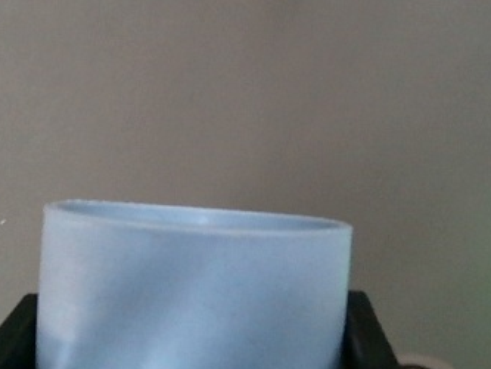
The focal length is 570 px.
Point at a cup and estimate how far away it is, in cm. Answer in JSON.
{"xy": [192, 322], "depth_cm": 10.6}
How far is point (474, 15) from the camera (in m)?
0.494
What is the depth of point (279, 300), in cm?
11.1
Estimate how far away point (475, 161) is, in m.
0.537
